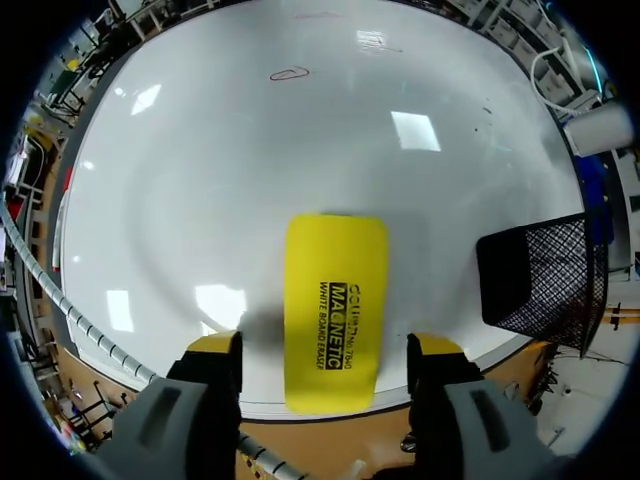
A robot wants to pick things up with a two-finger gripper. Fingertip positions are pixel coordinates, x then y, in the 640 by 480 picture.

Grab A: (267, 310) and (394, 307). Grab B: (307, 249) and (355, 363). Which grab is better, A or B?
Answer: A

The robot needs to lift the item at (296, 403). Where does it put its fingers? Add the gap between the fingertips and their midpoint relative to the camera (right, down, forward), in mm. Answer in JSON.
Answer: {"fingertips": [[270, 315], [391, 315]], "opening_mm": 71, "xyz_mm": [4, 41, 115]}

